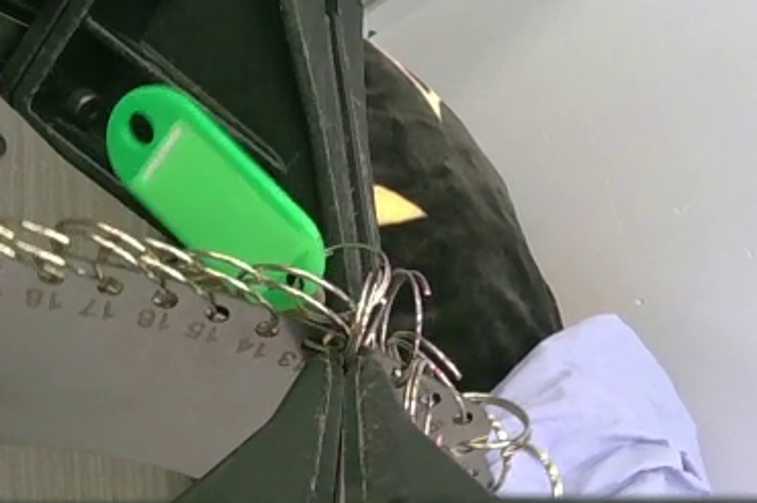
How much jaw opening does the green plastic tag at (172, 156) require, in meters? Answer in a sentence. The green plastic tag at (172, 156) is roughly 0.020 m across.
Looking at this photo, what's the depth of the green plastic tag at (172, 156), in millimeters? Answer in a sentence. Along the camera's viewing axis, the green plastic tag at (172, 156) is 150 mm out.
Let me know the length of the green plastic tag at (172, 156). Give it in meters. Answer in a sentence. At full length, the green plastic tag at (172, 156) measures close to 0.043 m.
